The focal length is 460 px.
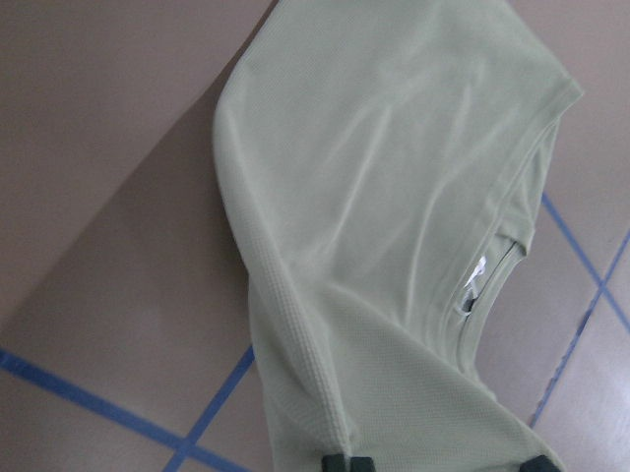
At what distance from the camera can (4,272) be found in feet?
0.87

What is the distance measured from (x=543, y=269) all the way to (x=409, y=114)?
0.27 meters

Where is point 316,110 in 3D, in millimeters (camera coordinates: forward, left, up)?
(353, -1, 99)

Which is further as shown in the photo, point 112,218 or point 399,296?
point 399,296

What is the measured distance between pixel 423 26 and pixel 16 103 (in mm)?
319

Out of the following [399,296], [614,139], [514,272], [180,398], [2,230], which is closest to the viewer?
[2,230]

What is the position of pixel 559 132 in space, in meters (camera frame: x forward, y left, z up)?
(0.516, -0.276, 0.120)

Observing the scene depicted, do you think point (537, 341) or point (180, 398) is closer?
point (180, 398)

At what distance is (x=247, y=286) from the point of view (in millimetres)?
337

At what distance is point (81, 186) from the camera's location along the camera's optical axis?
28.2 centimetres

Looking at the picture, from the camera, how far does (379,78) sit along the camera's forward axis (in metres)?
0.38

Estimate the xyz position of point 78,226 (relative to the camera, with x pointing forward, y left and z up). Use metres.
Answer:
(0.282, 0.146, 0.007)

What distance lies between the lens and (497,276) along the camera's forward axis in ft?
1.55

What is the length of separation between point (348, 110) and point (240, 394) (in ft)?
0.77

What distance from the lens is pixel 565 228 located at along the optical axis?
545 millimetres

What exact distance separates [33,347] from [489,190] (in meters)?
0.40

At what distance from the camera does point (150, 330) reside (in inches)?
12.10

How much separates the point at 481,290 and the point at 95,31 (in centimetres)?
39.7

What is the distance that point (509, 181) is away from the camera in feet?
1.54

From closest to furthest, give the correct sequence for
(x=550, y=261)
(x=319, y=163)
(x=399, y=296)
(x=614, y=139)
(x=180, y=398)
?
1. (x=180, y=398)
2. (x=319, y=163)
3. (x=399, y=296)
4. (x=550, y=261)
5. (x=614, y=139)

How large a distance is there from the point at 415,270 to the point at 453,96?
16.5cm

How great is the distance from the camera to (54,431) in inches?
11.10

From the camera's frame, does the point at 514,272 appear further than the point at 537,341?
No
